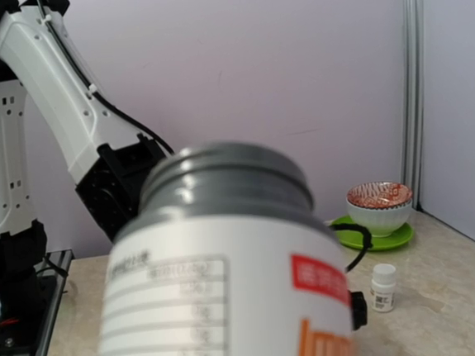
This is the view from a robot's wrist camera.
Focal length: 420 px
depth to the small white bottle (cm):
51.3
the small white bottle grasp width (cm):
3.1
